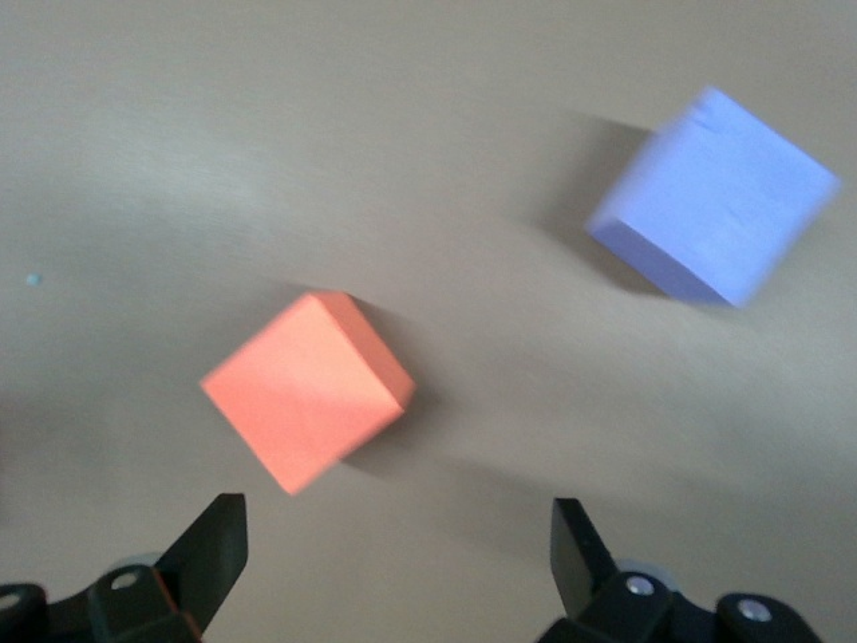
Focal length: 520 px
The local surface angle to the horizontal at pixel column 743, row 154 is 7 degrees.
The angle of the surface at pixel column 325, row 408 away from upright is 89 degrees.
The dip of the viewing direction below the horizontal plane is 85 degrees.
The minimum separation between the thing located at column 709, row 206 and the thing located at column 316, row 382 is 4 inches.
